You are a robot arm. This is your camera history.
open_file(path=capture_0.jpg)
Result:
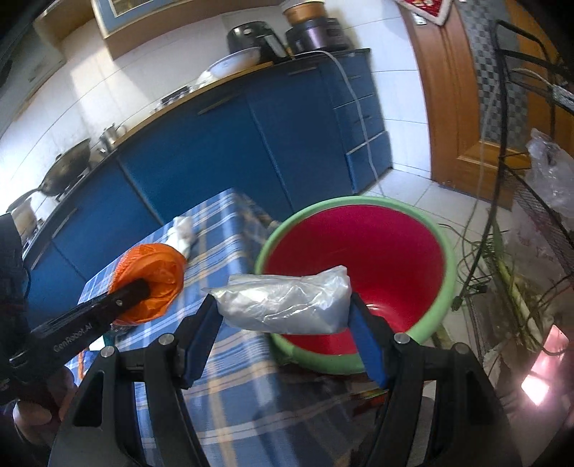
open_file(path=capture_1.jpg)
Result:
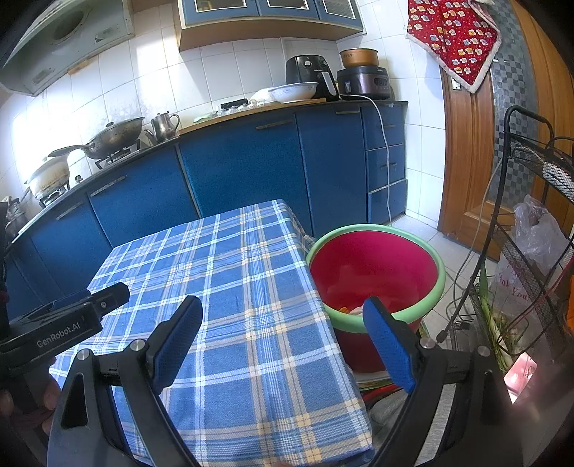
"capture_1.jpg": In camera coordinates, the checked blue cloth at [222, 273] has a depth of 36 centimetres.
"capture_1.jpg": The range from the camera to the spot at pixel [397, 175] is 122 centimetres.
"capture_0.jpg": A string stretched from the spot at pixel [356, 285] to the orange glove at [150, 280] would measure 37 centimetres.
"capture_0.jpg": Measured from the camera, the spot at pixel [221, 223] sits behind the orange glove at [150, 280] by 21 centimetres.
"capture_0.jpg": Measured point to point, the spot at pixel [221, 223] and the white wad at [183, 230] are 7 centimetres apart.
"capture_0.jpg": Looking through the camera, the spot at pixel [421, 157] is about 104 centimetres away.
